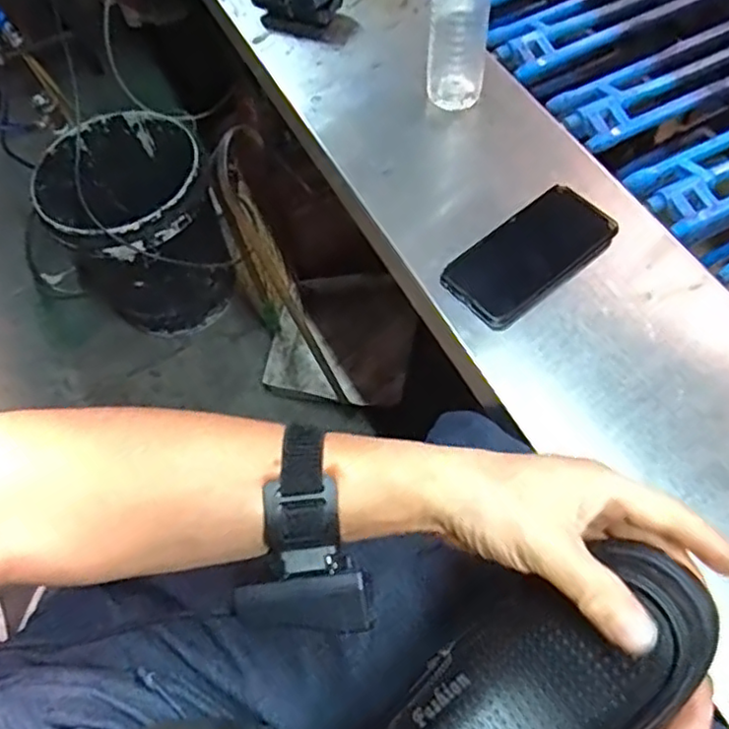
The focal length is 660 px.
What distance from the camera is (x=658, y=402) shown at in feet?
1.749

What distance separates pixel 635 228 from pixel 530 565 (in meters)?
0.437

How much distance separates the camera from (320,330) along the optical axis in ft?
4.585

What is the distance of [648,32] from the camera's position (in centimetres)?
83.0

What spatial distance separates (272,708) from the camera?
405 mm

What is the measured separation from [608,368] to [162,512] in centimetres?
39.3

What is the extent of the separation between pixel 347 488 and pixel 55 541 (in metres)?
0.135

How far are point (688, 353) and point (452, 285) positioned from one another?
0.207 metres

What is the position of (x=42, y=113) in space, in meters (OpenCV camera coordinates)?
(-0.642, -0.501, 1.315)

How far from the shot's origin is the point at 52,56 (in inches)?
72.60

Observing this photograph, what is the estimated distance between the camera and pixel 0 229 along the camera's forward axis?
157.1 centimetres

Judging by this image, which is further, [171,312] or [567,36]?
[171,312]

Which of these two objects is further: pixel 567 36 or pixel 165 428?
pixel 567 36

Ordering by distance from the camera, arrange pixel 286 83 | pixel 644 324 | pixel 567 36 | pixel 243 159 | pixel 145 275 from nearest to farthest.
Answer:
pixel 644 324
pixel 286 83
pixel 567 36
pixel 145 275
pixel 243 159

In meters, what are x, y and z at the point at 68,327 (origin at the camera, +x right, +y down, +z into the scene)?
(-0.702, -0.088, 1.560)

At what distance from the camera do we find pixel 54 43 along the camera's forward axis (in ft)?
5.946

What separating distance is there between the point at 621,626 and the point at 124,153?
132.9 centimetres

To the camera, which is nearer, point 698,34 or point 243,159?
point 698,34

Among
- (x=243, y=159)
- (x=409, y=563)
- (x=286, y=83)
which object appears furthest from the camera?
(x=243, y=159)

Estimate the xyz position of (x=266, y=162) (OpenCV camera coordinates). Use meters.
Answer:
(-0.203, -0.419, 1.361)

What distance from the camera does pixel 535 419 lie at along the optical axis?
1.758ft

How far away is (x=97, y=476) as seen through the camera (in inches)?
11.91

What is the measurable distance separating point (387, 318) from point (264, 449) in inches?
41.42
